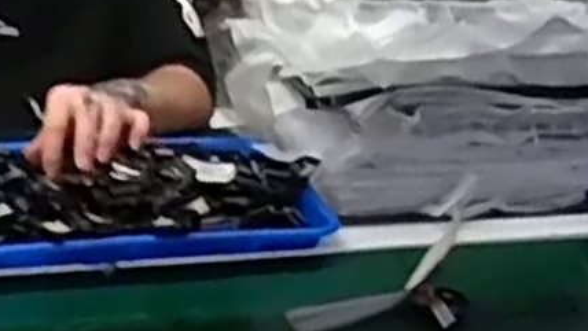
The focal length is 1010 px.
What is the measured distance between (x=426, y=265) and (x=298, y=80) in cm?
20.7

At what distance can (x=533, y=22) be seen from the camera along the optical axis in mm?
877

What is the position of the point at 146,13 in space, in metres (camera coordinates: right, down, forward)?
(-0.164, -0.169, 1.139)

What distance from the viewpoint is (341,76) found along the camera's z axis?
2.873 feet

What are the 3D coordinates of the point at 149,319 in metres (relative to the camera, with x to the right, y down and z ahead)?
(-0.116, 0.123, 0.813)

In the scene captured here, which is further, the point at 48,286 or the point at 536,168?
the point at 536,168

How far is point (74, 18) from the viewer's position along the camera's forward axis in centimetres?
112.5

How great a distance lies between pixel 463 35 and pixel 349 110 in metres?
0.120

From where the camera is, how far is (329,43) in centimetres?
87.3

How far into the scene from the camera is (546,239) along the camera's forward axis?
838 millimetres

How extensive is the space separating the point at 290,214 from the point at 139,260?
0.126 meters

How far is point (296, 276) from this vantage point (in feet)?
2.683

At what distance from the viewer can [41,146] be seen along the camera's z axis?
85.7 cm

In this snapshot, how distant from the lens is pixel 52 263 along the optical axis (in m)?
0.780

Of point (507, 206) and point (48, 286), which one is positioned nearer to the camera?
point (48, 286)

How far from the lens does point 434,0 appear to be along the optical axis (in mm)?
879

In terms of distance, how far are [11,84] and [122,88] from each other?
0.710 ft

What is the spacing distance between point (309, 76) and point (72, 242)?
26.3 cm

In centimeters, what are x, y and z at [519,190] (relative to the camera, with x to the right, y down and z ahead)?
(19.8, 2.2, 88.0)

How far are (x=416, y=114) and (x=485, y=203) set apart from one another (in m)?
0.101
